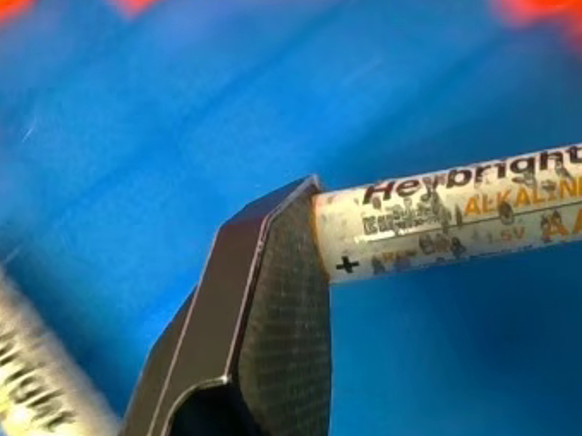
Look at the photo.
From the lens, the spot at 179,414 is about 66 mm away.
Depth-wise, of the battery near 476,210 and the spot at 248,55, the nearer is the battery near 476,210.
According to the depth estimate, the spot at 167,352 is 73 mm from the camera.
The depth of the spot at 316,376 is 86 mm.
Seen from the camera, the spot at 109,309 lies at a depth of 143 mm.
